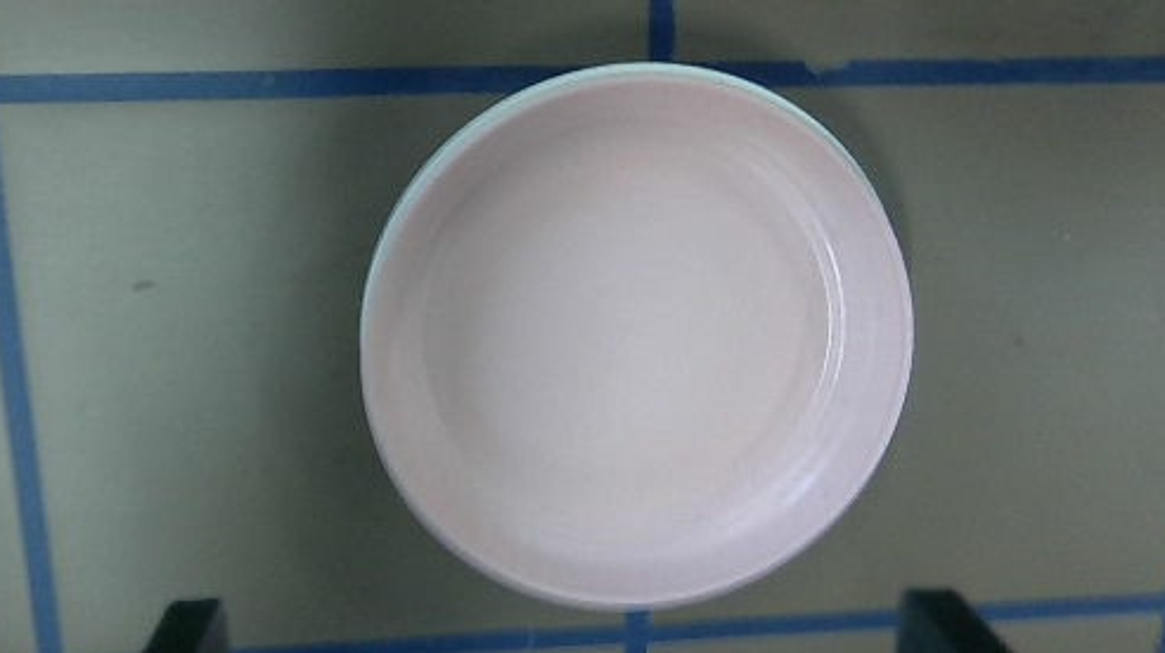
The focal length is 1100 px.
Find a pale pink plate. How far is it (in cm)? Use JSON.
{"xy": [635, 339], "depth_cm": 42.2}
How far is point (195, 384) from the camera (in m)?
0.419
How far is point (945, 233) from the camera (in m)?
0.431
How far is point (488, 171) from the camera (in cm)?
38.9
